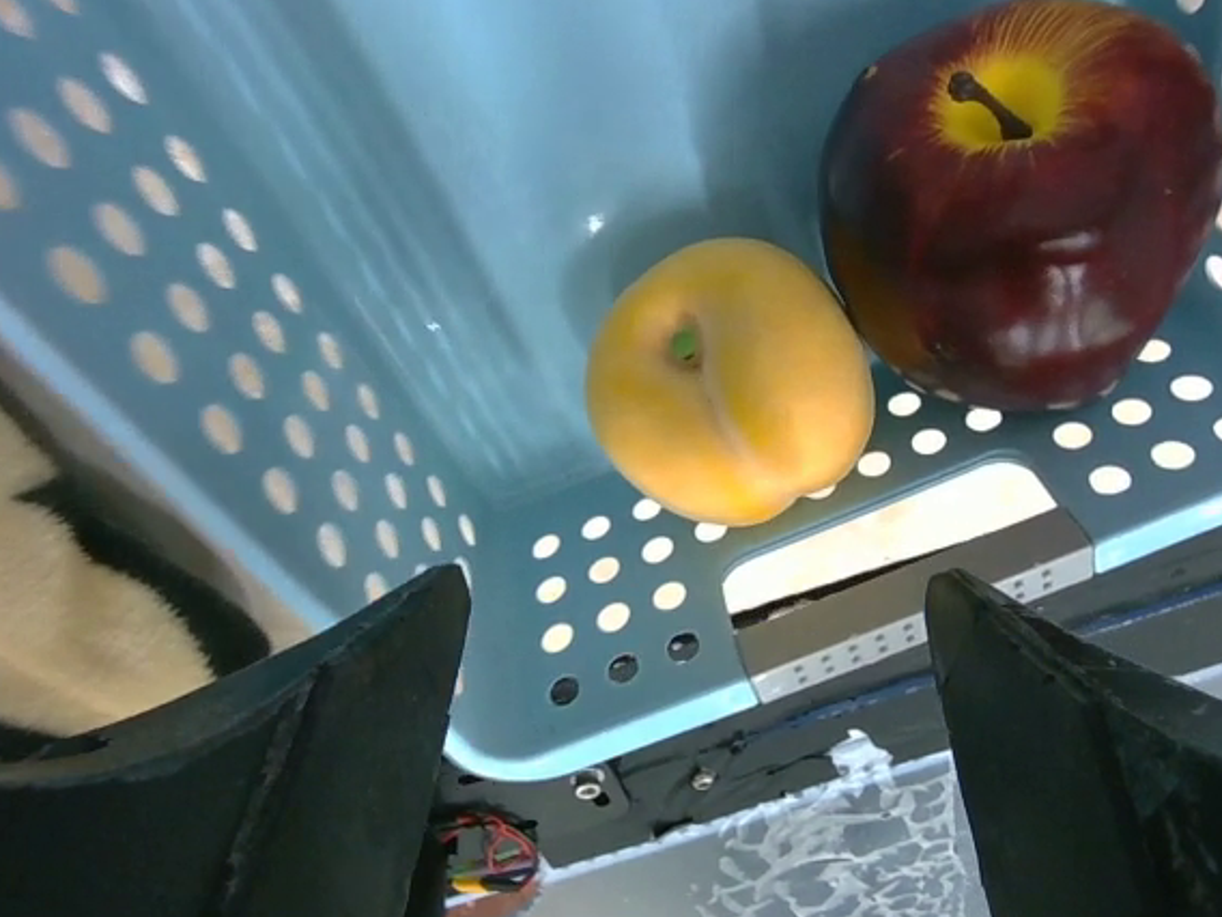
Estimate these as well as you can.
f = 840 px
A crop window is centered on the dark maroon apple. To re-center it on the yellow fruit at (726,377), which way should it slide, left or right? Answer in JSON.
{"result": "left"}

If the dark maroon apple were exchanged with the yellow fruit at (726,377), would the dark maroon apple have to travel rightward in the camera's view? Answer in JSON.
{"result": "no"}

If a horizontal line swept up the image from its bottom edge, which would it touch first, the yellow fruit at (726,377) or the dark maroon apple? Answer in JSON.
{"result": "the yellow fruit"}

